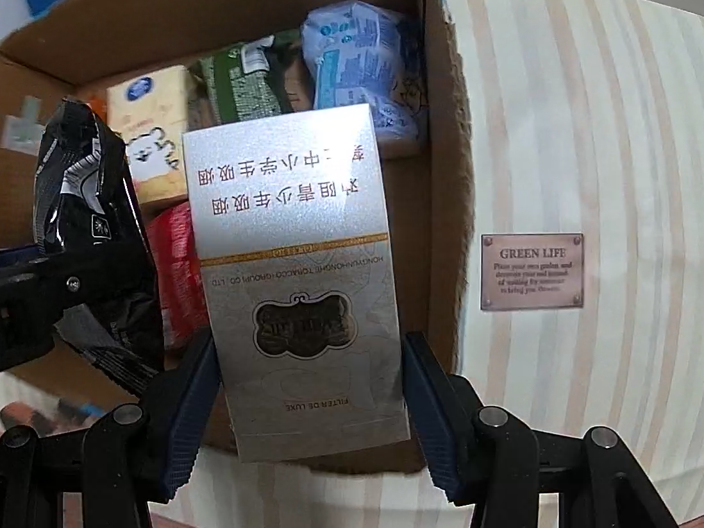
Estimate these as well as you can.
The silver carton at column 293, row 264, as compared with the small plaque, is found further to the left in the image.
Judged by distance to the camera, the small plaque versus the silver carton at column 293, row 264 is farther.
